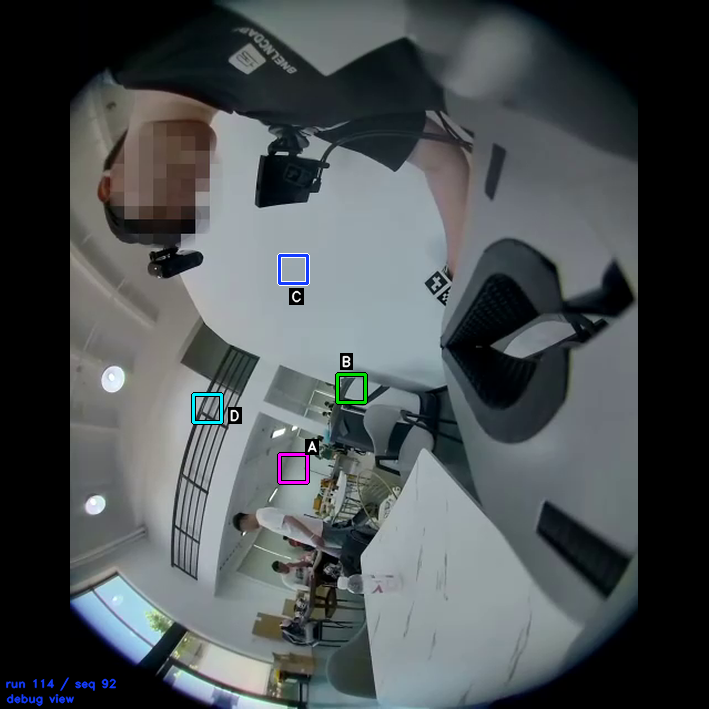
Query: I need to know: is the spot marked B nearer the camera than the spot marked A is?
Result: Yes.
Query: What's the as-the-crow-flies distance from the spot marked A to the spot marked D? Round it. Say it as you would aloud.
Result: Four hundred seven centimetres.
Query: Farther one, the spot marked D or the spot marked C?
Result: The spot marked D.
